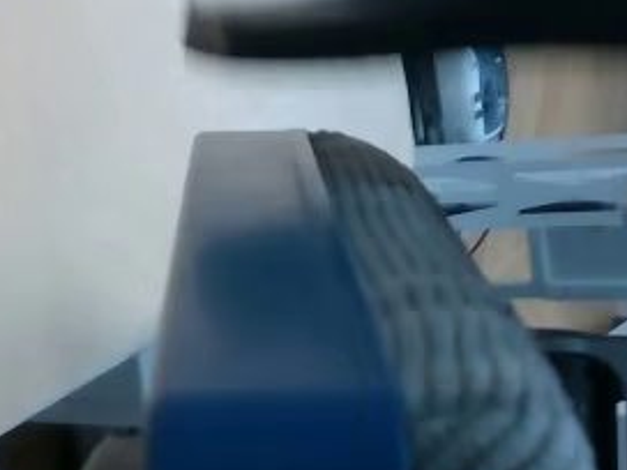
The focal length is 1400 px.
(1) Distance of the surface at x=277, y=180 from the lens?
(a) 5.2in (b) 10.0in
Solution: (a) 5.2in
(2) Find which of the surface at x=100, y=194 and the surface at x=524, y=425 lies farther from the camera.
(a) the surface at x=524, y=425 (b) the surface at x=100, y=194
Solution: (b) the surface at x=100, y=194
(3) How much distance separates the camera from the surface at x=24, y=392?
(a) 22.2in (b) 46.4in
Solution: (a) 22.2in
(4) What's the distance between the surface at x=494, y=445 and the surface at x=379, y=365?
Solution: 0.3in.
